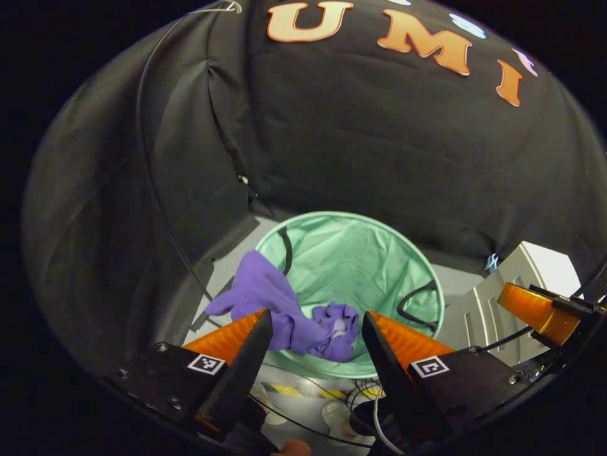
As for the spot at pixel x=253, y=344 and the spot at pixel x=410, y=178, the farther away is the spot at pixel x=410, y=178.
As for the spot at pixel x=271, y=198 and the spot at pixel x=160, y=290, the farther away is the spot at pixel x=271, y=198.
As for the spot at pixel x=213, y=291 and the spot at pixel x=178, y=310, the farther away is the spot at pixel x=213, y=291.
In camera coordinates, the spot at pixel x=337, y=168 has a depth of 78.9 centimetres.
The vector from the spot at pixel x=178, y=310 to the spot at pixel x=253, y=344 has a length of 81.4 centimetres.
